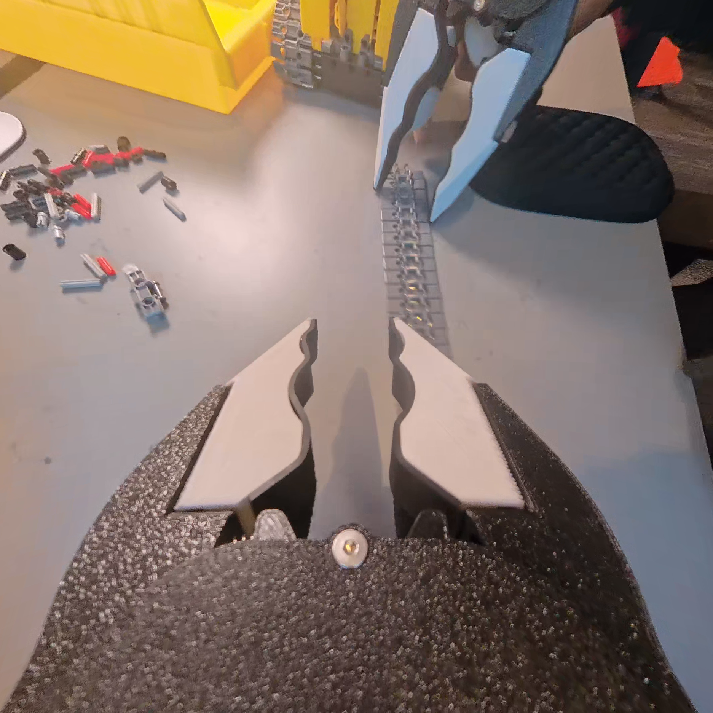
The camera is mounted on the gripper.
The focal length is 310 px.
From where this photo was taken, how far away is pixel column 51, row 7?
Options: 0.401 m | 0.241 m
0.241 m
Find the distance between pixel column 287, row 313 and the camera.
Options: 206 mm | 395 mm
206 mm
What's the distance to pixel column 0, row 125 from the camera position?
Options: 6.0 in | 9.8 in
9.8 in
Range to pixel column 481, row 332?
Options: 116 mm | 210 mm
210 mm
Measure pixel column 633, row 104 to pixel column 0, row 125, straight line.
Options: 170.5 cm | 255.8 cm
255.8 cm
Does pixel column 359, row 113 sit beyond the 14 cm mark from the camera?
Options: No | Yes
Yes
